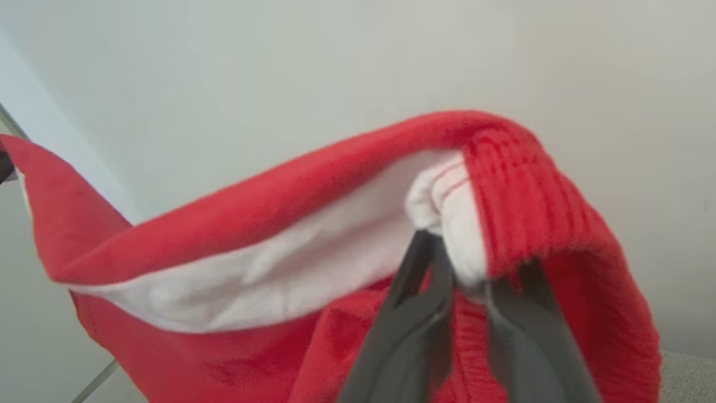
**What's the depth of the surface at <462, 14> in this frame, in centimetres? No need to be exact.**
38

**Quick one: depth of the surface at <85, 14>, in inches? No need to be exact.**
26

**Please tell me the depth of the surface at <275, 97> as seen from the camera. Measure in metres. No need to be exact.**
0.56

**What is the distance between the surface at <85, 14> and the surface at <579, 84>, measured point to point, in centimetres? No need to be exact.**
53

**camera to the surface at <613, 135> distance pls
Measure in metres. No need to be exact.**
0.37

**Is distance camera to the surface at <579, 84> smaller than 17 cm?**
no

